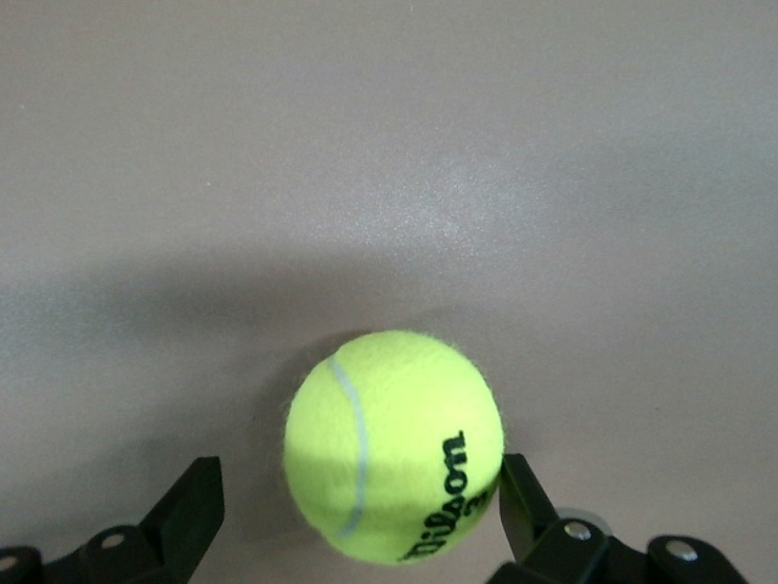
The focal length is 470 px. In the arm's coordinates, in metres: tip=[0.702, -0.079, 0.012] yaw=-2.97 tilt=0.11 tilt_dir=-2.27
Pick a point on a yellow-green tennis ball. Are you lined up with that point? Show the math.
Yellow-green tennis ball: at (393, 441)
Going straight down, the gripper lands at: (360, 465)
Gap right in the picture ≈ 0.008 m
Gap up in the picture ≈ 0.024 m
Picture right, in the arm's axes = (cos(yaw), sin(yaw)) = (cos(-2.97), sin(-2.97)) = (-0.985, -0.171)
Picture up, in the arm's axes = (-sin(yaw), cos(yaw)) = (0.171, -0.985)
Move = gap right · picture right + gap up · picture up = 0.008 · (-0.985, -0.171) + 0.024 · (0.171, -0.985) = (-0.004, -0.025) m
Target = tip + move = (0.702, -0.079) + (-0.004, -0.025) = (0.698, -0.104) m
Length of the move = √((-0.004)² + (-0.025)²) = 0.025 m
Lined up (within 0.02 m)? 0.025 ≥ 0.02, so no
